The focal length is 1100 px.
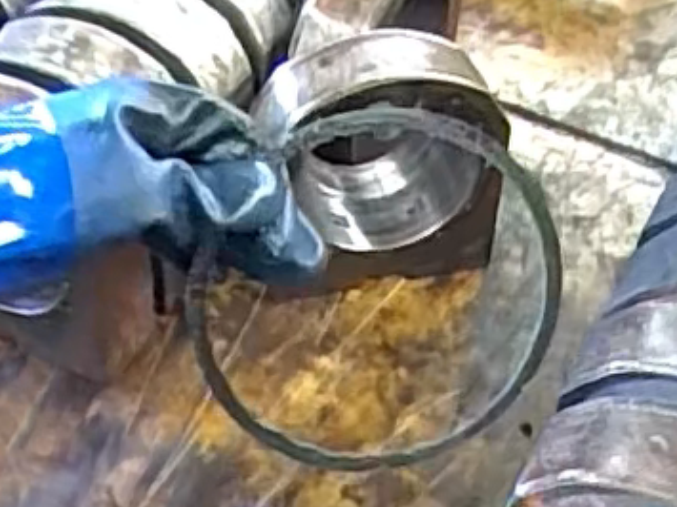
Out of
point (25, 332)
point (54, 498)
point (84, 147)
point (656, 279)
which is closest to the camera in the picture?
point (84, 147)

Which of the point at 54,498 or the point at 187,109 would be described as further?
the point at 54,498

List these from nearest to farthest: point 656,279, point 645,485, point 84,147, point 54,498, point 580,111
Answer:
point 84,147 < point 645,485 < point 656,279 < point 54,498 < point 580,111

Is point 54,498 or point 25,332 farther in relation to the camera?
point 25,332

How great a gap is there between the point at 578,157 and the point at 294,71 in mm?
395

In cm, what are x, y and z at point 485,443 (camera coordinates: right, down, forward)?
(12.6, 16.3, 93.9)

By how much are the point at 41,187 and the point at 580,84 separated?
3.322 ft

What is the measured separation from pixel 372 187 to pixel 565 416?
17.49 inches

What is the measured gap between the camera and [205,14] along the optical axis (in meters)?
1.028

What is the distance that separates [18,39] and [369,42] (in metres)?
0.300

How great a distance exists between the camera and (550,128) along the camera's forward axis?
1.281 meters

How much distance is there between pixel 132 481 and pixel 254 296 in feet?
0.730

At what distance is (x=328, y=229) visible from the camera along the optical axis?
1074mm

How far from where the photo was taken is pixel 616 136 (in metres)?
1.260

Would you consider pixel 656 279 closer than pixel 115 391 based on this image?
Yes

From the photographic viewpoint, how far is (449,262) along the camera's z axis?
1.094m

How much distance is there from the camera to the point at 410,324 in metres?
1.057

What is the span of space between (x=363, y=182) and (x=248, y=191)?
0.665 m

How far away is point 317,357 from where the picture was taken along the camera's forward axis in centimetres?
101.6

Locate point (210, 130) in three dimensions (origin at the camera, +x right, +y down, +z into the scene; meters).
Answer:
(-0.054, -0.052, 0.465)

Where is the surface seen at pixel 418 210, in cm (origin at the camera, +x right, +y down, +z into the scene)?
(7.8, -4.2, 107.3)

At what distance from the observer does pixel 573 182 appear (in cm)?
120.0

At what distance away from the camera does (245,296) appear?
1.058m
